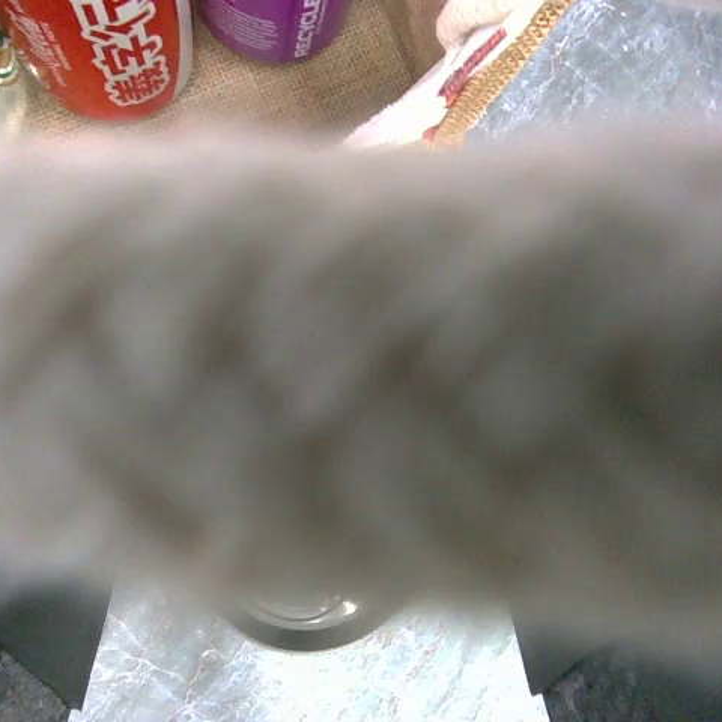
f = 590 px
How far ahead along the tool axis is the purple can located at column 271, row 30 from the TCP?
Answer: approximately 14.7 centimetres
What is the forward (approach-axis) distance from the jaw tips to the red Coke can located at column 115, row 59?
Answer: approximately 11.0 centimetres
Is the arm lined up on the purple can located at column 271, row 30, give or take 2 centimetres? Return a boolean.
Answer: false
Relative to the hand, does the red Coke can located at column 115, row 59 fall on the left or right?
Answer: left
